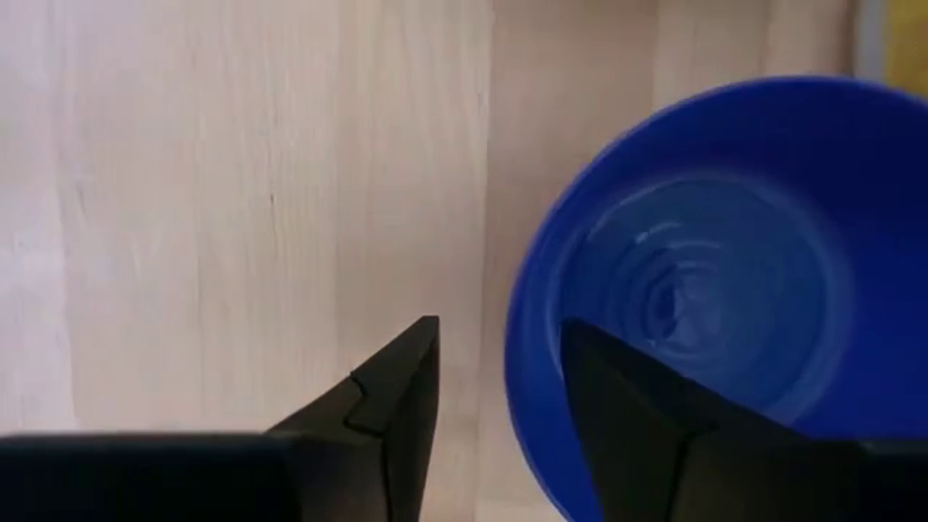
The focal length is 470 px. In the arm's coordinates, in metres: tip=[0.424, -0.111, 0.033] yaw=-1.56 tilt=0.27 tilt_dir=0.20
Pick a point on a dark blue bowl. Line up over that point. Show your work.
Dark blue bowl: at (709, 261)
Where the gripper would land: (504, 311)
Offset right in the picture ≈ 0.060 m
Offset up in the picture ≈ 0.016 m
Picture right, in the arm's axes = (cos(yaw), sin(yaw)) = (cos(-1.56), sin(-1.56)) = (0.011, -1.000)
Picture up, in the arm's axes = (-sin(yaw), cos(yaw)) = (1.000, 0.011)
Move = offset right × picture right + offset up × picture up = 0.060 × (0.011, -1.000) + 0.016 × (1.000, 0.011) = (0.017, -0.060) m
New position = tip + move = (0.424, -0.111) + (0.017, -0.060) = (0.441, -0.171) m
Distance to move = √(0.017² + (-0.060)²) = 0.062 m
Already lined up (within 0.02 m)? 0.062 ≥ 0.02, so no
